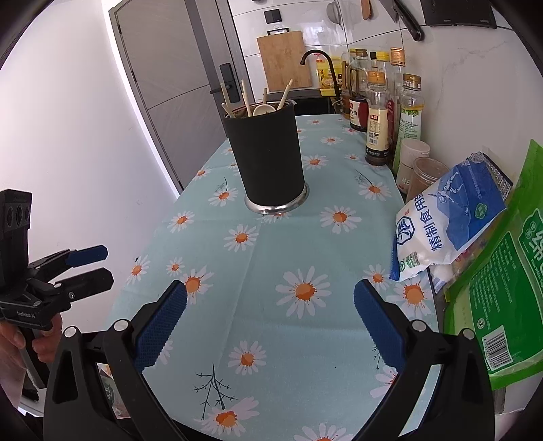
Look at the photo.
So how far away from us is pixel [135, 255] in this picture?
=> About 54.4 in
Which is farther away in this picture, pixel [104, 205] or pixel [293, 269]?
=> Pixel [104, 205]
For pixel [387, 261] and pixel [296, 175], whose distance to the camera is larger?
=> Pixel [296, 175]
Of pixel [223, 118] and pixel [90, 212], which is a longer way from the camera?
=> Pixel [90, 212]
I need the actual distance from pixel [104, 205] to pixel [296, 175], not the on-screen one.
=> About 55.1 in
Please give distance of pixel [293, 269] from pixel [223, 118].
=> About 9.1 in
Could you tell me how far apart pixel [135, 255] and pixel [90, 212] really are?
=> About 20.8 in
